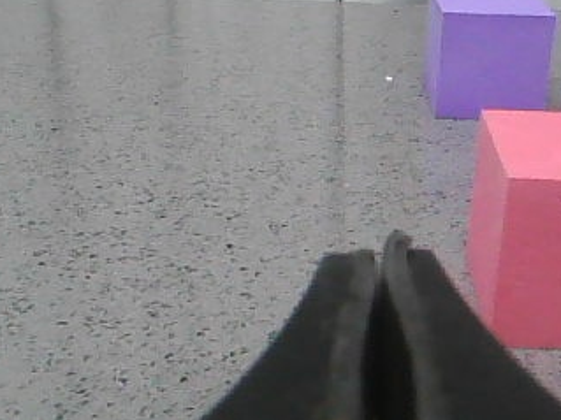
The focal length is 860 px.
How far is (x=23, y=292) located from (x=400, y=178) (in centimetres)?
16.7

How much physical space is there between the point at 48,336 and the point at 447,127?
242mm

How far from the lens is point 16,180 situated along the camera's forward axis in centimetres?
39.2

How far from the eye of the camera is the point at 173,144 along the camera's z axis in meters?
0.427

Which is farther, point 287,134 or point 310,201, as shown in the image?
point 287,134

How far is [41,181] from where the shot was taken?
0.390 metres

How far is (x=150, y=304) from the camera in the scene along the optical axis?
0.303 metres

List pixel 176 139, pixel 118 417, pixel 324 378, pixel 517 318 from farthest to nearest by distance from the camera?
pixel 176 139 → pixel 517 318 → pixel 118 417 → pixel 324 378

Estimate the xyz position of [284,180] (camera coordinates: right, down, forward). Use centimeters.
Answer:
(0.2, -1.3, 39.2)

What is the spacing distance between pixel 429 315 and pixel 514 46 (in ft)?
1.219

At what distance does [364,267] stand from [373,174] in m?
0.286

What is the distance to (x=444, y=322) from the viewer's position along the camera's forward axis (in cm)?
9.6

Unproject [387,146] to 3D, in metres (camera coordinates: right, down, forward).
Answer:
(0.053, -0.031, 0.425)

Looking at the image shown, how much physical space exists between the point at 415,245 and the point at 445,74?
0.146 m

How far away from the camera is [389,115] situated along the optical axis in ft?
1.527

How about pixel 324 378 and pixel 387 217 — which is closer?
pixel 324 378

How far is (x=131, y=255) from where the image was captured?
13.09 inches

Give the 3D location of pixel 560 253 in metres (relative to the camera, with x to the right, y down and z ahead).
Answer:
(0.086, 0.014, 0.262)

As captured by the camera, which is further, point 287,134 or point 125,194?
point 287,134

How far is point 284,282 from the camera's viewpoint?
0.315 m

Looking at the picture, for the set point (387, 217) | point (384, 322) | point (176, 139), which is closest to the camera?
point (384, 322)

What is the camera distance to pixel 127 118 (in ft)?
1.504

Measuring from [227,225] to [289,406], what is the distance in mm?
274
